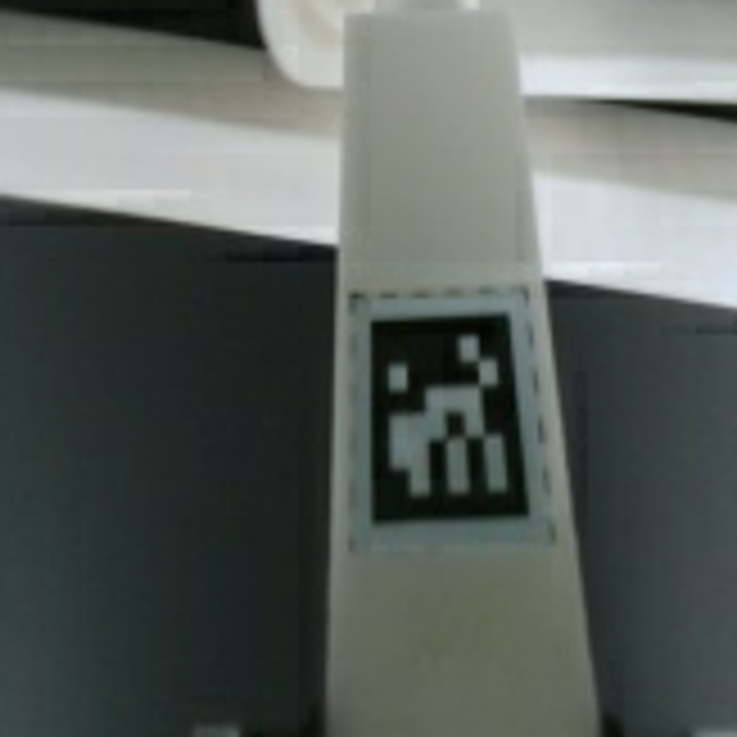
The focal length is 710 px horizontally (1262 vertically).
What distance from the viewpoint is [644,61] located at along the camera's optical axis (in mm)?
197

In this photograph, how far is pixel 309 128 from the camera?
20.7 centimetres

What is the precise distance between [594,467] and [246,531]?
14.5cm

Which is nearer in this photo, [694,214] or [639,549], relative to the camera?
[694,214]

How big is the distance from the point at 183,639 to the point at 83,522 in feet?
0.17

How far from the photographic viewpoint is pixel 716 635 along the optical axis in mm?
303

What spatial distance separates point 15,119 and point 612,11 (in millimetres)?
174

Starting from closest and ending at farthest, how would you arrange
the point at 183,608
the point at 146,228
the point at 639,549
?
the point at 146,228 → the point at 639,549 → the point at 183,608

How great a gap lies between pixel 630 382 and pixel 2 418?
247mm

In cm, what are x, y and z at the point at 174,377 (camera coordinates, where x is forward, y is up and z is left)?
(28.1, -0.2, 7.5)

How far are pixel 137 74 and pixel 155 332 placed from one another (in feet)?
0.24

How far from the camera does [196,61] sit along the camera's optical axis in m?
0.22

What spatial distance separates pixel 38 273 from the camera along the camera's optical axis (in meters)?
0.27

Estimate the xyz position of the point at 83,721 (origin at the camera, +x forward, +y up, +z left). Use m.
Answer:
(0.362, -0.098, 0.140)

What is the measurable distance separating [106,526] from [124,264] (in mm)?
80

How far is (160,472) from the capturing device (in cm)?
29.9

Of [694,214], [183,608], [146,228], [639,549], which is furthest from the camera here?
[183,608]

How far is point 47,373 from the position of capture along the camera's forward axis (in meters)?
0.29

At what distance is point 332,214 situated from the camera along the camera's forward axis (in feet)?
0.70

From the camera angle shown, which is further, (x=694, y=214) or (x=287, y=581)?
(x=287, y=581)

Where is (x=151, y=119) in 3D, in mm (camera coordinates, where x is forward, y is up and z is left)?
(208, 40, 61)

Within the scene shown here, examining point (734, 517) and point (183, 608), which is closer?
point (734, 517)

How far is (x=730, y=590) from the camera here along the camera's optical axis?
29.3 cm
